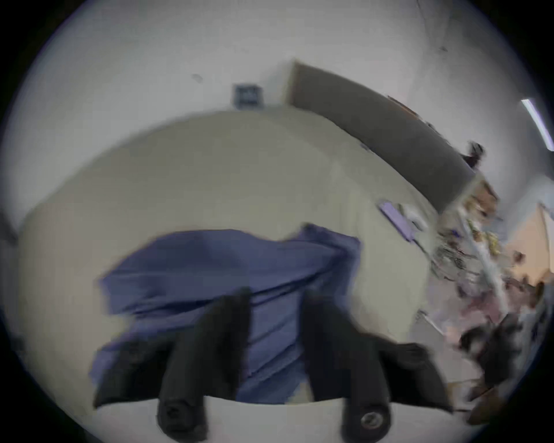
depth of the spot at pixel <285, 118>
746 millimetres
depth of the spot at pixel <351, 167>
556 millimetres
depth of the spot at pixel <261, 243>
317 millimetres
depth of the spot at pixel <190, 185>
390 millimetres
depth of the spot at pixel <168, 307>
204 millimetres
